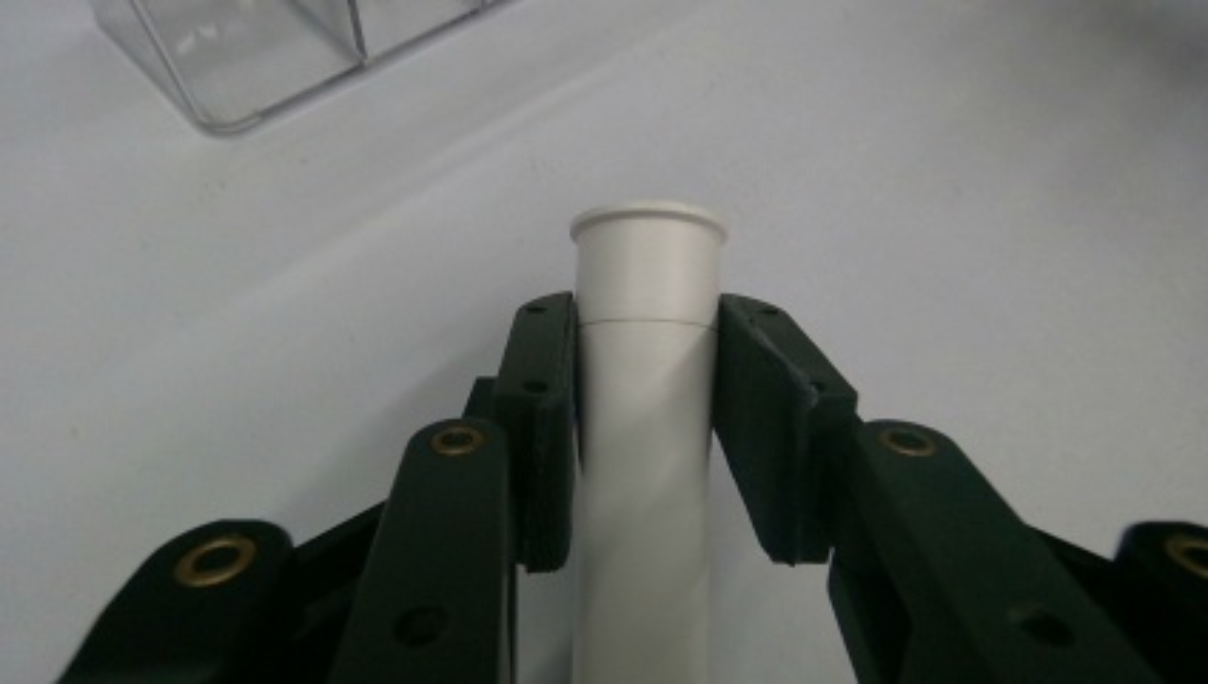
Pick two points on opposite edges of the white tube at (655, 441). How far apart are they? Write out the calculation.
Real size ~ 1.8 cm
Opposite edges: (585, 441), (707, 441)
Apparent size = 707 - 585 = 122 px
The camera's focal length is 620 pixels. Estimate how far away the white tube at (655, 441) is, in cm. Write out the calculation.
Distance from the camera = focal length * real size / apparent size = 620 * 1.8 / 122 = 9.1 cm
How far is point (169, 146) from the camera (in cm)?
14.6
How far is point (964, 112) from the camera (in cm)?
20.0
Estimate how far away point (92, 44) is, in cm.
15.6
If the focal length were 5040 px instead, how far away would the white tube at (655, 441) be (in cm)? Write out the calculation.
Distance from the camera = focal length * real size / apparent size = 5040 * 1.8 / 122 = 74.4 cm
